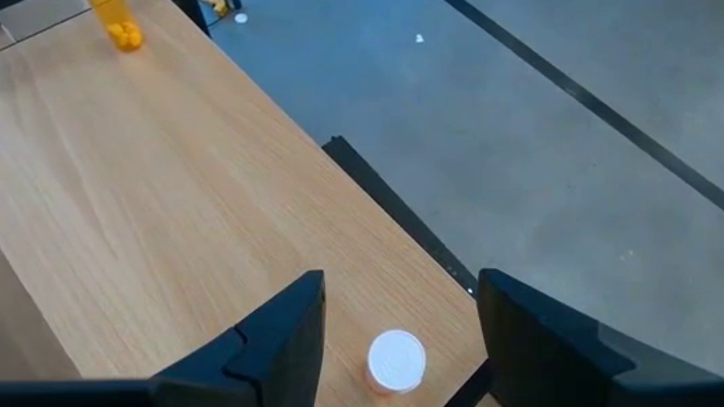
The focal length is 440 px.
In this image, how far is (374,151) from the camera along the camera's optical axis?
4.880 ft

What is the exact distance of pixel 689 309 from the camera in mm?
1309

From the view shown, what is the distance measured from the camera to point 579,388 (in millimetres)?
64

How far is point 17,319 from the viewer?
38.5 centimetres

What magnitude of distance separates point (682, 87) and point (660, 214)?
0.611 metres

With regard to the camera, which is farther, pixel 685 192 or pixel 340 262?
pixel 685 192

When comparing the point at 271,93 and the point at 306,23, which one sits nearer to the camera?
the point at 271,93

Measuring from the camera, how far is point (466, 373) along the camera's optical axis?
9.96 inches

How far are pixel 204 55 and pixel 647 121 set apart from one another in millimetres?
1755

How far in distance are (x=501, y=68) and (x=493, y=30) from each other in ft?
0.647

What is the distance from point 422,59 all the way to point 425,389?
1.596 meters

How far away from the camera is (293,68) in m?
1.626

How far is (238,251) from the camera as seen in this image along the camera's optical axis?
0.901 feet

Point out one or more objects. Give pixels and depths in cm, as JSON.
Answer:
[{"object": "red-pink bottle", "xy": [398, 361], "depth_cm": 19.5}]

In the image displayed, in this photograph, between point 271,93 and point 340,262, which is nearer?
point 340,262

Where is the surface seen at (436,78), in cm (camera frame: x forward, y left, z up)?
(165.1, -27.7, 46.7)

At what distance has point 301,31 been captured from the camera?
5.619ft

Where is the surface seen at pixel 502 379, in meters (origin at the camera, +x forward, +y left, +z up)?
(0.091, -0.029, -0.037)
